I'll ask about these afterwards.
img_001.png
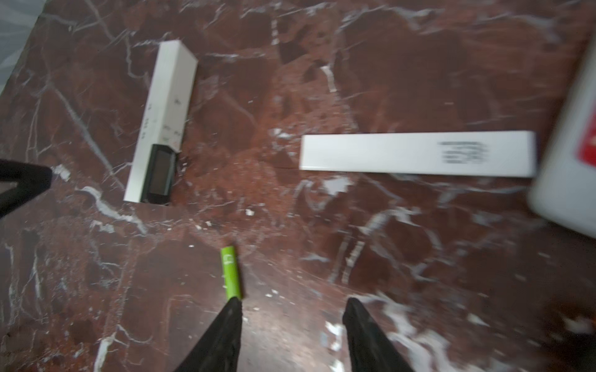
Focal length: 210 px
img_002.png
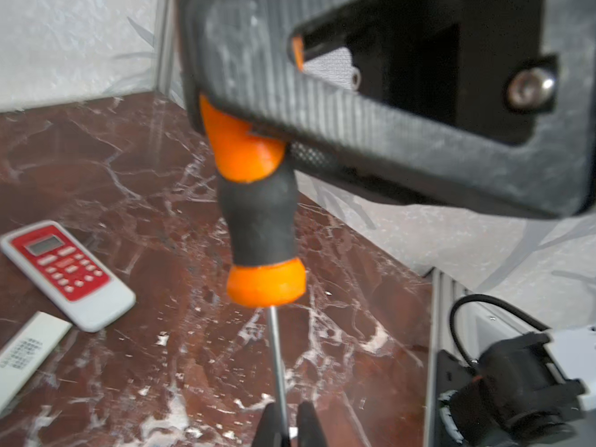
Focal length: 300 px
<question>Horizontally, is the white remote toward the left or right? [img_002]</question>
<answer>left</answer>
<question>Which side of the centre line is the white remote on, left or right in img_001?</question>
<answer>left</answer>
